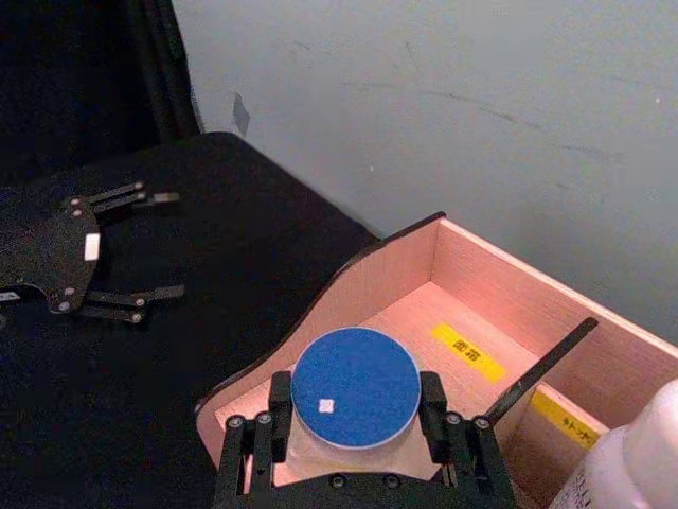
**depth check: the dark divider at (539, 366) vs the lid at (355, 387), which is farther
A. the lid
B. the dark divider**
B. the dark divider

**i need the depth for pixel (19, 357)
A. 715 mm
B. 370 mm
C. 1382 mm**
B. 370 mm

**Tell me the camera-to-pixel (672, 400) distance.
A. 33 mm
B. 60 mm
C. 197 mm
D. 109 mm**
D. 109 mm

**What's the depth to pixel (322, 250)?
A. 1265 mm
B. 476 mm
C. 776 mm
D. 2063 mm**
B. 476 mm

